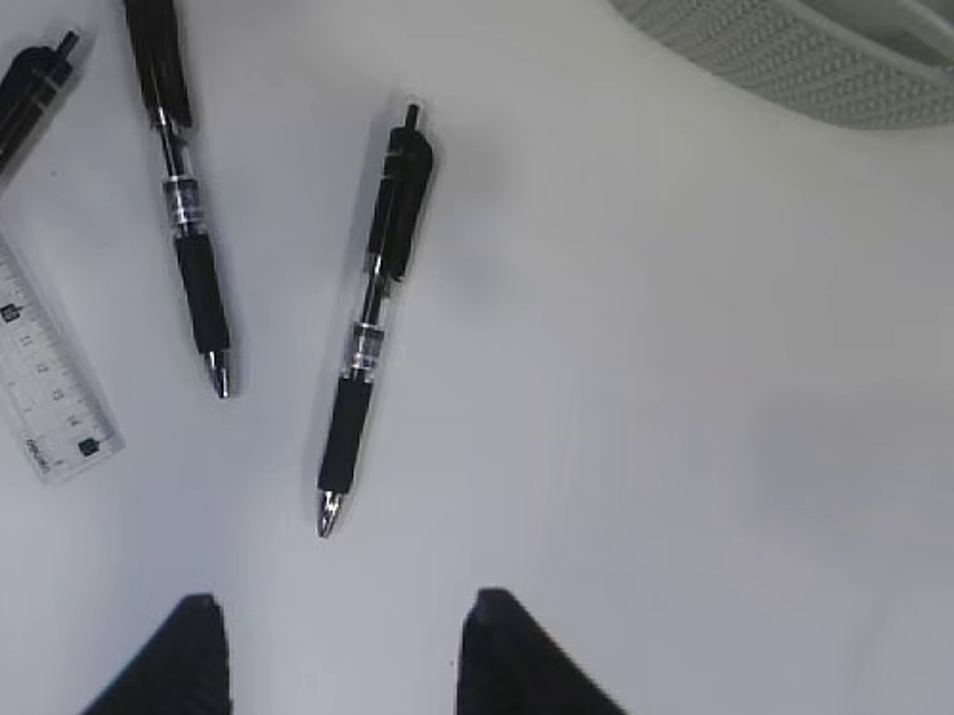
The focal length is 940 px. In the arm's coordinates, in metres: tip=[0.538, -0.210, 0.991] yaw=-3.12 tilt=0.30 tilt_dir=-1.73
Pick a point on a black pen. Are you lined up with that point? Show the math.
Black pen: at (410, 153)
Spot straight below the gripper: (294, 422)
Offset right in the picture ≈ 0.039 m
Offset up in the picture ≈ 0.088 m
Picture right, in the arm's axes = (cos(yaw), sin(yaw)) = (cos(-3.12), sin(-3.12)) = (-1.000, -0.022)
Picture up, in the arm's axes = (-sin(yaw), cos(yaw)) = (0.022, -1.000)
Move = offset right * picture right + offset up * picture up = 0.039 * (-1.000, -0.022) + 0.088 * (0.022, -1.000) = (-0.037, -0.089) m
New position = tip + move = (0.538, -0.210) + (-0.037, -0.089) = (0.501, -0.299) m
Distance to move = sqrt((-0.037)^2 + (-0.089)^2) = 0.096 m
Lined up (within 0.02 m)? 0.096 >= 0.02, so no
